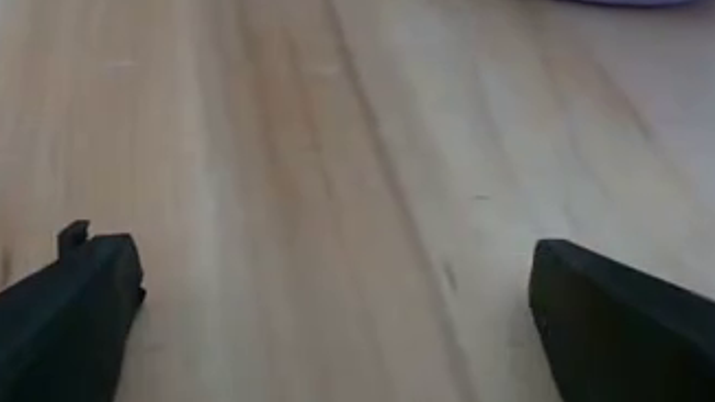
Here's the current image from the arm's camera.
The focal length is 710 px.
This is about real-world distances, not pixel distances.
Work out how far the point at (x=187, y=264) is from the point at (x=334, y=341). 2.6 cm
Calculate the distance from the point at (x=299, y=179) to the point at (x=305, y=306). 2.5 cm
I want to know how far the point at (x=235, y=172) is from the camera. 12.5 cm
